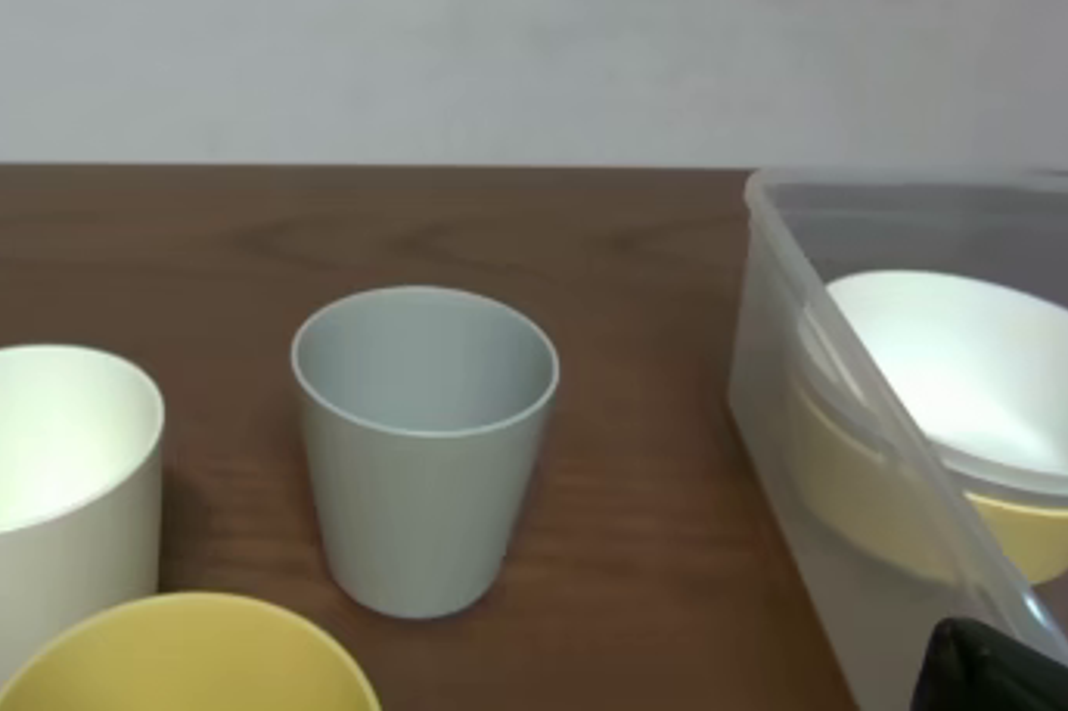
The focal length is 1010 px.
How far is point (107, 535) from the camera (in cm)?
24.8
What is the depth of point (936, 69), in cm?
58.4
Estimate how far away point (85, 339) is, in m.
0.441
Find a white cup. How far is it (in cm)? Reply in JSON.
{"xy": [423, 364], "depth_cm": 32.8}
